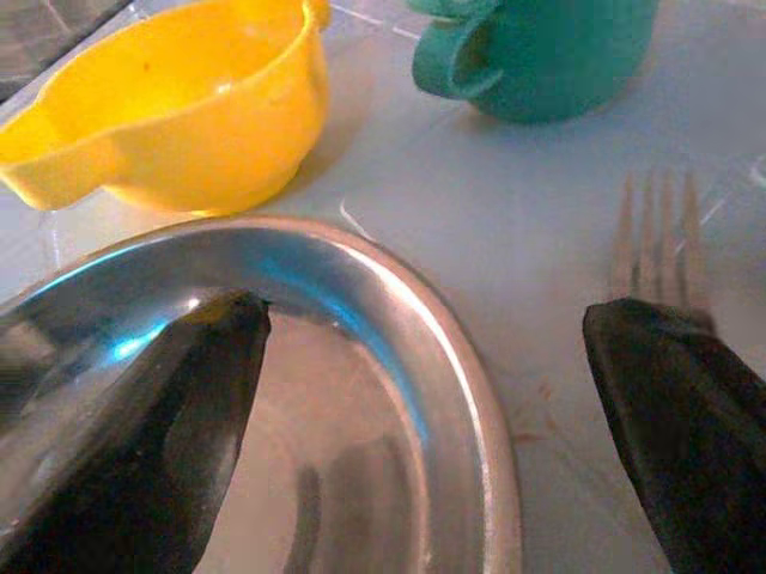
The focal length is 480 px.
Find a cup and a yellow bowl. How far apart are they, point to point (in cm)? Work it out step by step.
Cup: pixel (528, 60), depth ≈ 15.6 cm
Yellow bowl: pixel (243, 83), depth ≈ 14.8 cm
Difference across the image ≈ 9.1 cm
Depth difference = 15.6 − 14.8 = 0.8 cm
Total distance = √(difference across the image² + depth difference²) = √(9.1² + 0.8²) = 9.1 cm
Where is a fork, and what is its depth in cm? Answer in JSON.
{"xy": [666, 275], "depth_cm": 13.0}
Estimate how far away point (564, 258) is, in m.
0.14
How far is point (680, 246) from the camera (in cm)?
13.5
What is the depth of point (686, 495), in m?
0.07
